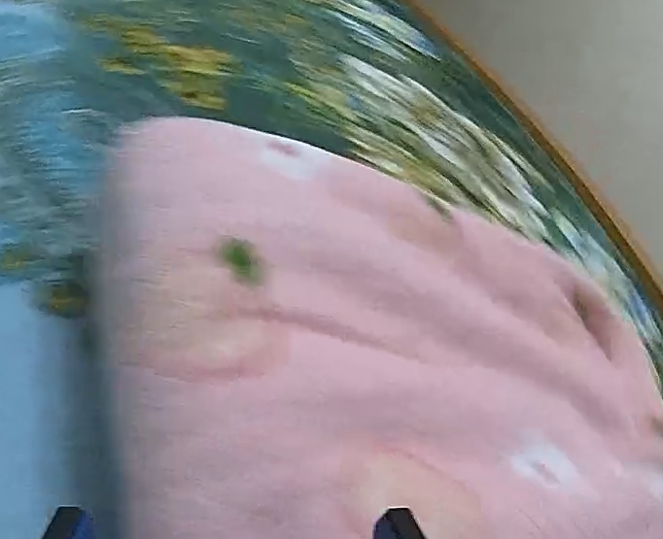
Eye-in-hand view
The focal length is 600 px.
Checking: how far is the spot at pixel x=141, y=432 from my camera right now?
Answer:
138 mm
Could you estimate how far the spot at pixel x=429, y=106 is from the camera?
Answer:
718 mm
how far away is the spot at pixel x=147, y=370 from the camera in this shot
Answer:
146 mm
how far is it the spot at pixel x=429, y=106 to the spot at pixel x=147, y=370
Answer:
639 mm
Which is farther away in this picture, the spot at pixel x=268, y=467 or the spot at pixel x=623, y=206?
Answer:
the spot at pixel x=623, y=206
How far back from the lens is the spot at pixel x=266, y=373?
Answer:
154 mm
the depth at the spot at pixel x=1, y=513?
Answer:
146 mm
